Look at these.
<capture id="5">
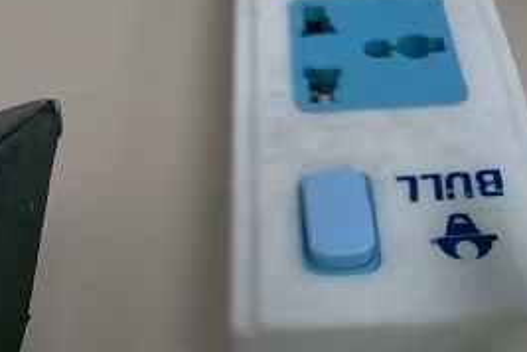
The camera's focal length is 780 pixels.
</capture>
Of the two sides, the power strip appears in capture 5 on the right.
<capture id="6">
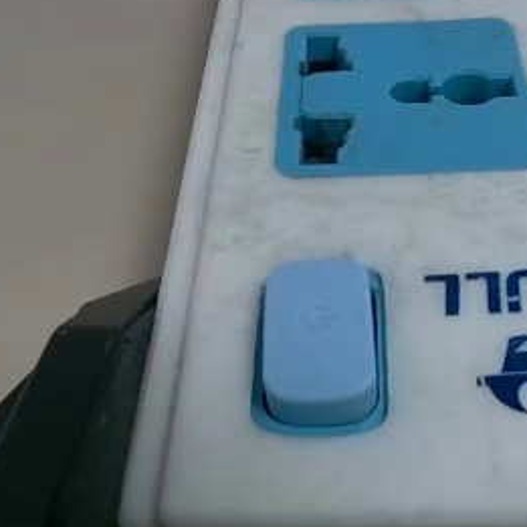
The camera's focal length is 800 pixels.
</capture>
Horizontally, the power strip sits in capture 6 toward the right.
